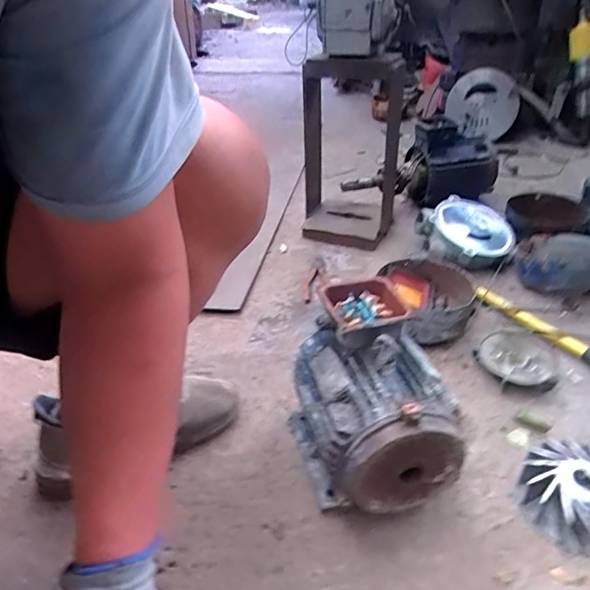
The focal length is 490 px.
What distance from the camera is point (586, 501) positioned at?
2.050 feet

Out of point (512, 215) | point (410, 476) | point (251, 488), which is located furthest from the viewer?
point (512, 215)

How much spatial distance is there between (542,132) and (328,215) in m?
1.243

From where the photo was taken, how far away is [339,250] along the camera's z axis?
1.336 meters

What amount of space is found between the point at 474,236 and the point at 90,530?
1077 millimetres

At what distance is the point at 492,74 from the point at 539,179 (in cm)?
60.7

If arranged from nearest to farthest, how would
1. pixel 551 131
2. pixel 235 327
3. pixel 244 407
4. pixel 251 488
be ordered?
pixel 251 488 < pixel 244 407 < pixel 235 327 < pixel 551 131

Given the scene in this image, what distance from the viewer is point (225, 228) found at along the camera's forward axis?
460 millimetres

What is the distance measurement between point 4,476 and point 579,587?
795mm

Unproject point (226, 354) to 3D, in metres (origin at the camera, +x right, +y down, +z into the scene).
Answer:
(-0.137, 0.120, 0.973)

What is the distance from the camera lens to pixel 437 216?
1226 mm

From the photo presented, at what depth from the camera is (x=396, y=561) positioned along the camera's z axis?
624 mm

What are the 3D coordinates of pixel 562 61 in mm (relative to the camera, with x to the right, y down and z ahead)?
(1195, -1041, 2178)

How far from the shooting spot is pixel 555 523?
0.647m

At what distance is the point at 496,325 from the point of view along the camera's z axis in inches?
39.39

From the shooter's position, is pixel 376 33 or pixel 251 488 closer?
pixel 251 488

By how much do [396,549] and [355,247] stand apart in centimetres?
84.0

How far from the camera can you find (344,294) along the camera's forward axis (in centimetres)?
71.2

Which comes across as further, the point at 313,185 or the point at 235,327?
the point at 313,185

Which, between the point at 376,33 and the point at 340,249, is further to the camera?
the point at 340,249

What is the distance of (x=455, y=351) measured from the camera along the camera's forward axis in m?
0.952

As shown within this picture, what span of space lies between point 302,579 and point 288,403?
30.1 cm

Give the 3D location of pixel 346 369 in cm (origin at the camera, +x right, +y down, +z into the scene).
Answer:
(6.8, 9.9, 64.6)
